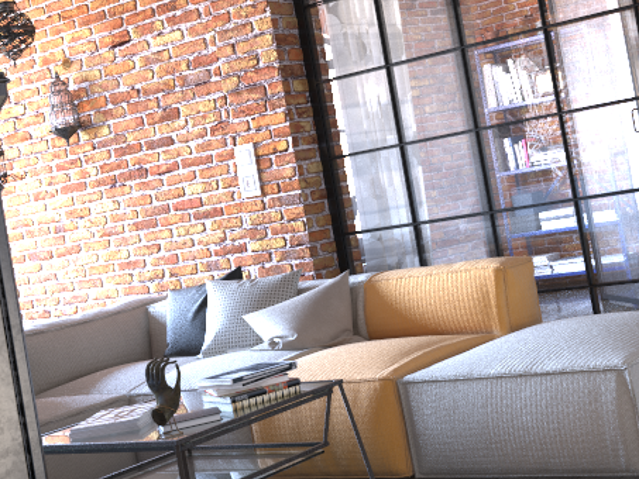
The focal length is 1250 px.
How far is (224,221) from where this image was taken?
6298 millimetres

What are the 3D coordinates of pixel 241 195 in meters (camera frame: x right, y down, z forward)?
(-0.38, -0.22, 6.19)

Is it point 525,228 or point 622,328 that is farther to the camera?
point 525,228

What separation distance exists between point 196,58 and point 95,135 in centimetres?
87

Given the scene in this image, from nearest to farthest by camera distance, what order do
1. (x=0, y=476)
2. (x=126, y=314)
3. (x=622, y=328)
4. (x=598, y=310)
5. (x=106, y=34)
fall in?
(x=0, y=476)
(x=622, y=328)
(x=598, y=310)
(x=126, y=314)
(x=106, y=34)

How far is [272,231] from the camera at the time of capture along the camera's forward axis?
20.0ft

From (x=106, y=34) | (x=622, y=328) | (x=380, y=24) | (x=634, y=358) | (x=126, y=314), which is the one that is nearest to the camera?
(x=634, y=358)

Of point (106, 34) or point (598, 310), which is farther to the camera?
point (106, 34)

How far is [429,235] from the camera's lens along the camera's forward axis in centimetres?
579

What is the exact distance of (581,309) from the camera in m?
5.34

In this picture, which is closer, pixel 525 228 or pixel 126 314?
pixel 525 228

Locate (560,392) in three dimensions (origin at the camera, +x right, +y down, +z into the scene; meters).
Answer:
(0.76, 0.48, 3.94)

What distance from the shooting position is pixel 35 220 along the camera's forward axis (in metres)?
7.21

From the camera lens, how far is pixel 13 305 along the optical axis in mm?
1898

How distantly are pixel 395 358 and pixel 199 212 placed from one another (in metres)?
2.12

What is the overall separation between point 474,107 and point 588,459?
81.5 inches

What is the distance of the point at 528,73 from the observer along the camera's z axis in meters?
5.35

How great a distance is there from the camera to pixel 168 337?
5.89 metres

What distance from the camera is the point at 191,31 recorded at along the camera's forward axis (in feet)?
20.6

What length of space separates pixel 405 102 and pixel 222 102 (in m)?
0.98

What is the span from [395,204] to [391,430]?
5.65ft

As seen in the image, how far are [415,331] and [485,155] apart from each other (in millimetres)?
899

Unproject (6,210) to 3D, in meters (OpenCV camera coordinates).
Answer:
(-1.79, -0.17, 7.36)
